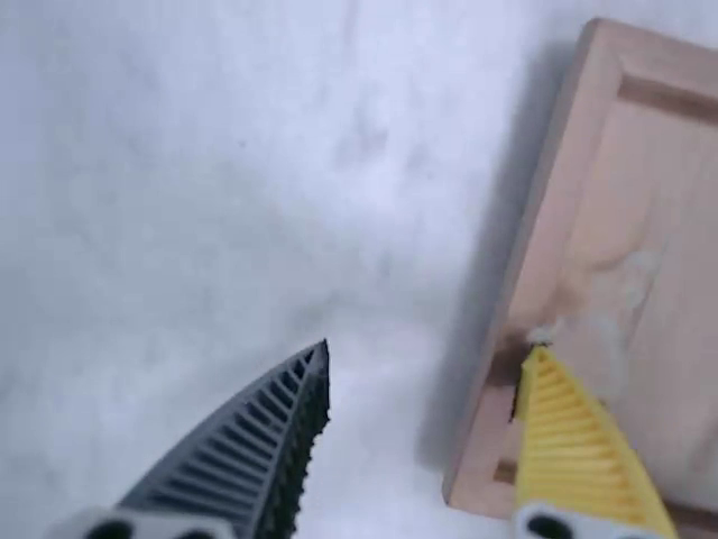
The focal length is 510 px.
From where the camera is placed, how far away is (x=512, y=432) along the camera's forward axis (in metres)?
0.142

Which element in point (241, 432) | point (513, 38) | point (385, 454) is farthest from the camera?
point (385, 454)

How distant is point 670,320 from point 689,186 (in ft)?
0.116

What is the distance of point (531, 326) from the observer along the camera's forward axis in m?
0.131

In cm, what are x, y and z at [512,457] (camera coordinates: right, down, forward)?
(4.6, 5.5, 14.4)

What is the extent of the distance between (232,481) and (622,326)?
0.107m

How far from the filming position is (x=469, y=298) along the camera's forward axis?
135mm

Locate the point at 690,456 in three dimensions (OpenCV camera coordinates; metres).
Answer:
(0.097, 0.055, 0.144)

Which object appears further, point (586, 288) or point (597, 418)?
point (586, 288)

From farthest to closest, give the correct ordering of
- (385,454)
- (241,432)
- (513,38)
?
(385,454), (513,38), (241,432)

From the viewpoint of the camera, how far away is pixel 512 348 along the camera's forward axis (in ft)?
0.434

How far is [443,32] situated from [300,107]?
37 mm

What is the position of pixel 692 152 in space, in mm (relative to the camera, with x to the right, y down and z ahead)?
(83, -27, 123)

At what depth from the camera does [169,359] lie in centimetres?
13.9

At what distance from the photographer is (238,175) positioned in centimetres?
12.7

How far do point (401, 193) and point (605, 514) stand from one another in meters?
0.079

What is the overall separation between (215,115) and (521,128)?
7.4 centimetres

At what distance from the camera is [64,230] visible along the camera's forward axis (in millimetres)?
131

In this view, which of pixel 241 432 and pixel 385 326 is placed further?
pixel 385 326

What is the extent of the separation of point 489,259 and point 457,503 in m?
0.068

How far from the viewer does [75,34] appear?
12.0cm

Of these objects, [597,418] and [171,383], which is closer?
[597,418]

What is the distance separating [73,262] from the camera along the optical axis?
0.437 ft
